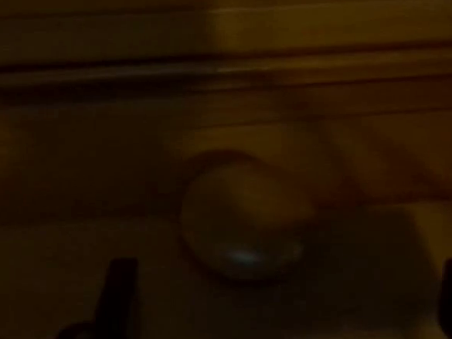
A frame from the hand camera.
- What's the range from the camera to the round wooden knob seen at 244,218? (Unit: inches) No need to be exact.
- 7 in
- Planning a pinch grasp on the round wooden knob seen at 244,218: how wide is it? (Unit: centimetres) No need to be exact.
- 4 cm
